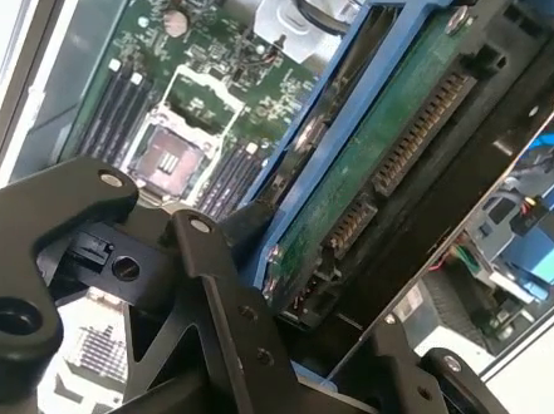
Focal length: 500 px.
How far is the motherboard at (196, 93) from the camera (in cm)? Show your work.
Physical size ≈ 18.3 cm
Edge pixels: (149, 192), (233, 18)
Apparent size = √((233 - 149)² + (192 - 18)²) = 193 px
Distance from the camera = focal length · physical size / apparent size = 500 · 18.3 / 193 = 47.4 cm
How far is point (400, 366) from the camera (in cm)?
10.4
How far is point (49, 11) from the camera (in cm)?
28.8
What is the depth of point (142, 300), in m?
0.110
